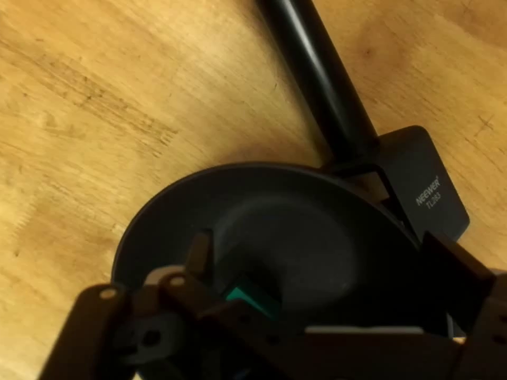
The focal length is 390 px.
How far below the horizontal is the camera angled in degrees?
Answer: 81
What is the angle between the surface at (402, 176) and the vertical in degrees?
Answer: 56
